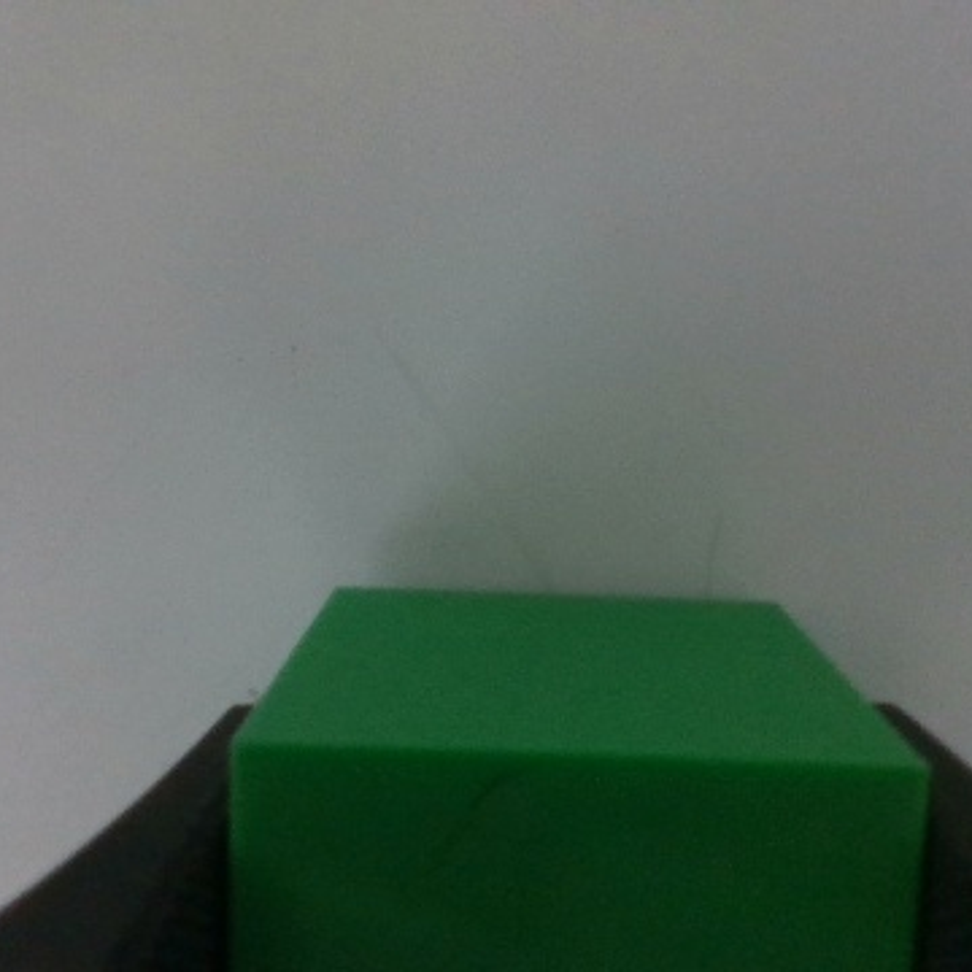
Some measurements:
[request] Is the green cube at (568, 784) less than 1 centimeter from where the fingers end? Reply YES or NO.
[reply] NO
